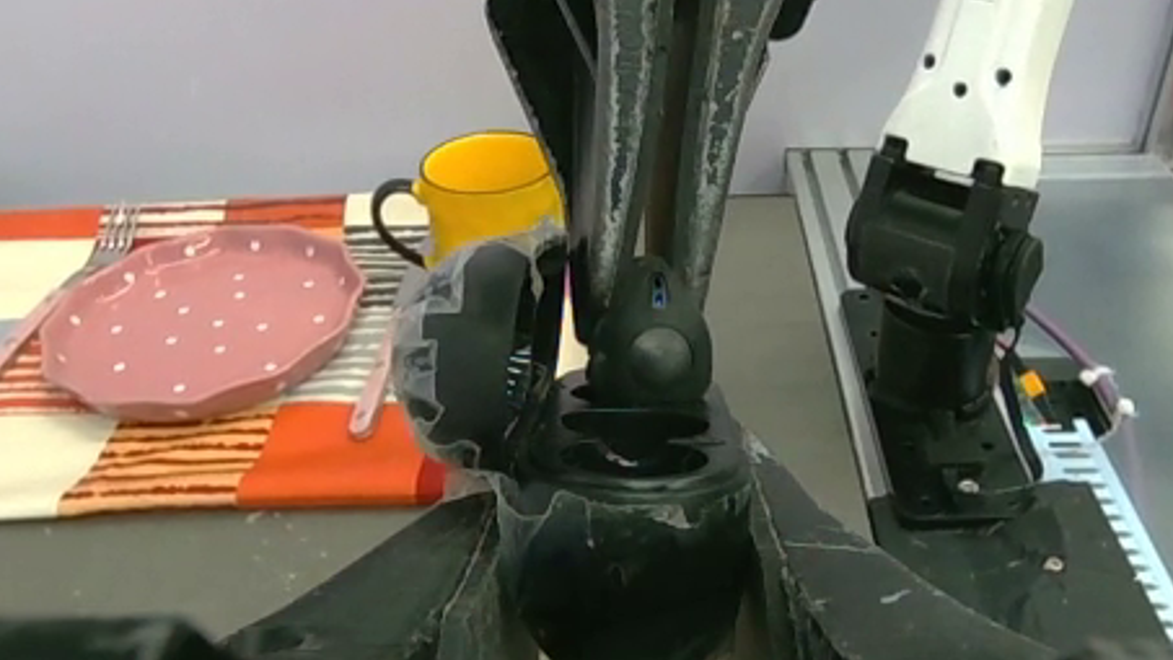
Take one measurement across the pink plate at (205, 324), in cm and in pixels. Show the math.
Physical span ≈ 19.5 cm
Opposite edges: (42, 363), (362, 288)
Span in the image = √((362 − 42)² + (363 − 288)²) = 329 px
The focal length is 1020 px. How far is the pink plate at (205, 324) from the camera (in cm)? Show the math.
Distance = focal length × physical span ÷ span in the image = 1020 × 19.5 ÷ 329 = 60.5 cm
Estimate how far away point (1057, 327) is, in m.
0.618
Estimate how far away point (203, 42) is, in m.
0.788
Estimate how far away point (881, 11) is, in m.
0.777
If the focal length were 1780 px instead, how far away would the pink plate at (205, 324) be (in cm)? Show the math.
Distance = focal length × physical span ÷ span in the image = 1780 × 19.5 ÷ 329 = 105.5 cm
